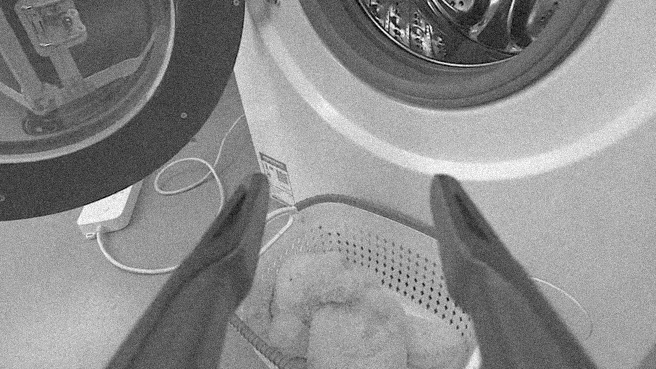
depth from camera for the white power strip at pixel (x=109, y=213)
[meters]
0.827

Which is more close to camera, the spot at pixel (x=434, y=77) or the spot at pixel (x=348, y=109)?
spot at pixel (x=434, y=77)

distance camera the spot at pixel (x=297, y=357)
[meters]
0.507

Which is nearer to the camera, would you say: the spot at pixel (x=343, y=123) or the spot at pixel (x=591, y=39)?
spot at pixel (x=591, y=39)

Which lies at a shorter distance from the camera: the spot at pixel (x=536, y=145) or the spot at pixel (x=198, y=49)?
spot at pixel (x=536, y=145)

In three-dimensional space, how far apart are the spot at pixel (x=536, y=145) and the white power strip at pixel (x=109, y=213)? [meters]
0.787

